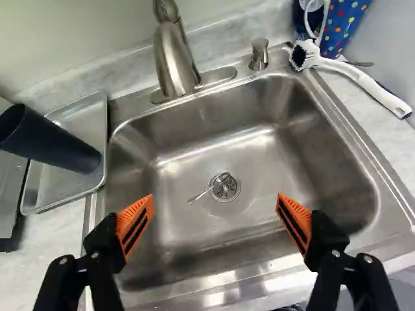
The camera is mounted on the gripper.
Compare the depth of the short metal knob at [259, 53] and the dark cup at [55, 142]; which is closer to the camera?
the dark cup
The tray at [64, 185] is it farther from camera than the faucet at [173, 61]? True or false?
true
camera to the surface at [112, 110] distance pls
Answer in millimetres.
463 millimetres
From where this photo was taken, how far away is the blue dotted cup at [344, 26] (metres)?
0.323 metres
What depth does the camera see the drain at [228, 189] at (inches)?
21.1 inches
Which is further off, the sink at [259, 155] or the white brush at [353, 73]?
the sink
